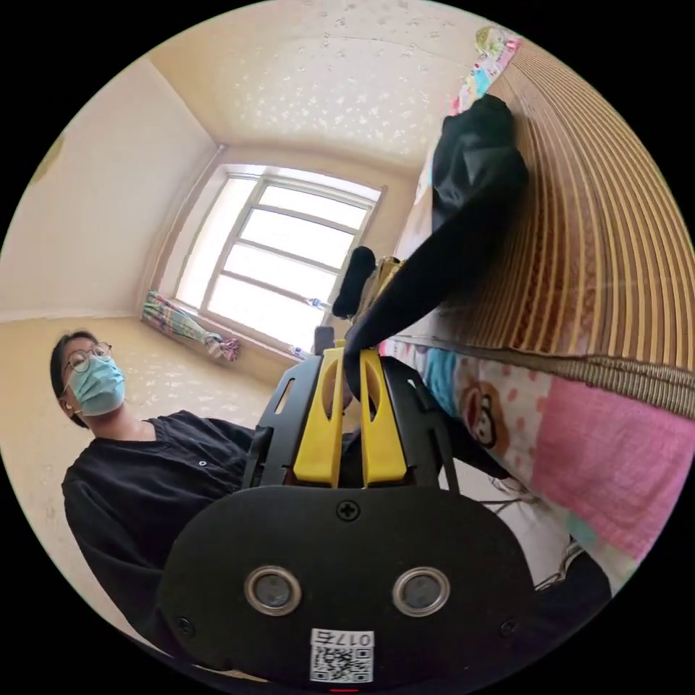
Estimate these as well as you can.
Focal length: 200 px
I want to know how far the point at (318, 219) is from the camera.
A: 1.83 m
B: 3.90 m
A
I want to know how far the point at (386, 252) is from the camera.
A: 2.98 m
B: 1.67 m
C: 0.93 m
B
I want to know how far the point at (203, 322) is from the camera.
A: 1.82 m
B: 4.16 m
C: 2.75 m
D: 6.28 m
A
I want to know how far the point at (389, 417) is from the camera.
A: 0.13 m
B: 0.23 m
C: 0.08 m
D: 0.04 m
C
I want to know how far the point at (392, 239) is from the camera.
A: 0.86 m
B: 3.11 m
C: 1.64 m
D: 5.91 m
C
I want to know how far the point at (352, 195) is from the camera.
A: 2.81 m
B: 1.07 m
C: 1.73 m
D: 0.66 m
C
